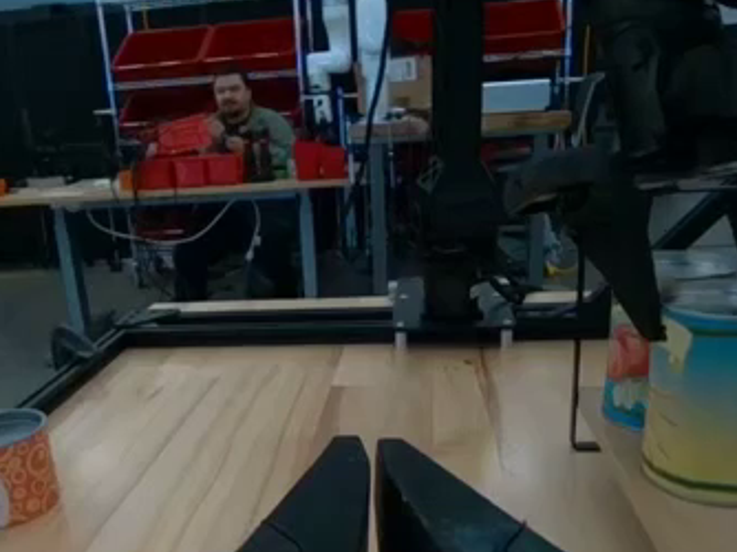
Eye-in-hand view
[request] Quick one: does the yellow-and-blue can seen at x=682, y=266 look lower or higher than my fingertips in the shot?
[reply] The yellow-and-blue can seen at x=682, y=266 is higher in the shot.
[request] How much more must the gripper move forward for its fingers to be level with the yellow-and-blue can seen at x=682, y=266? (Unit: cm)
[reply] 32.1 cm along the approach axis.
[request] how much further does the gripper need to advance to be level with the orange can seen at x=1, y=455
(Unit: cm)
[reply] I'd say 32.5 cm.
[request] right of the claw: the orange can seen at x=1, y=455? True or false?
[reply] False.
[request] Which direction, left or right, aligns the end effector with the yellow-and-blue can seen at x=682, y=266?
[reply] Right!
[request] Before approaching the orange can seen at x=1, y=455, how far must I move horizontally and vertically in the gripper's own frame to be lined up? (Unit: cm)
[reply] You'd move 22.3 cm left and 16.9 cm down.
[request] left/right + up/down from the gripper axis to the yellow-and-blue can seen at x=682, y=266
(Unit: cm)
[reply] Shift 20.6 cm right and 3.9 cm down.
